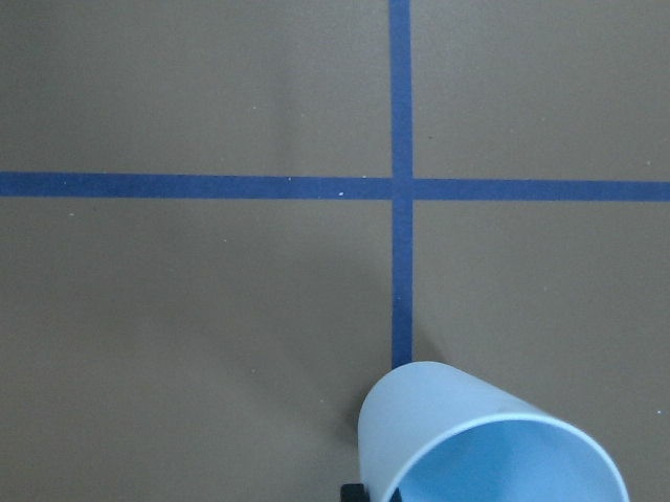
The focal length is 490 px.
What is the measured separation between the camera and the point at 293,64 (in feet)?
0.694

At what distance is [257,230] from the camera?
212mm

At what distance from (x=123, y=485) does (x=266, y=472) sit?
61 millimetres

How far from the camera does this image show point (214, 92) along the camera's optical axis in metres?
0.207

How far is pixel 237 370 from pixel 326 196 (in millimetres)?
86

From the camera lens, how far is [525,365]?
237mm

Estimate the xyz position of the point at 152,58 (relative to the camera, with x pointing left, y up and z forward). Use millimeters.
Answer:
(76, 81, 202)

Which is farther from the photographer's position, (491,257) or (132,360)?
(491,257)

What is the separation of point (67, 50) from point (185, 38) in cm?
4.7

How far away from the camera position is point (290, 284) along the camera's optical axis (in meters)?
0.216

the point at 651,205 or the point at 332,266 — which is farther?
the point at 651,205

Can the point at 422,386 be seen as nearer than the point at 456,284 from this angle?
Yes

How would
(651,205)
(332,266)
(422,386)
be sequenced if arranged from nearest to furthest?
(422,386) < (332,266) < (651,205)

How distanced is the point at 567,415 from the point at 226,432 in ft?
0.545

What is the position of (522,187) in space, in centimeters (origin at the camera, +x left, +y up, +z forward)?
(-9.0, 3.1, 23.2)

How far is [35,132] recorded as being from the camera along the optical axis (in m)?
0.196

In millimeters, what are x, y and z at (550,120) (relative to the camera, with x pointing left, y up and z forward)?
(-103, 64, 233)

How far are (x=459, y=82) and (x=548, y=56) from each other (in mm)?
47

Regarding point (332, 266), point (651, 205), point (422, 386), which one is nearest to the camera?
point (422, 386)

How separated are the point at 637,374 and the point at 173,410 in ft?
0.746

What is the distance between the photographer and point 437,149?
0.736 feet

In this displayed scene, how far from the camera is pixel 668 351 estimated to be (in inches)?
9.85

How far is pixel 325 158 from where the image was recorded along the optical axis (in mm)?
216
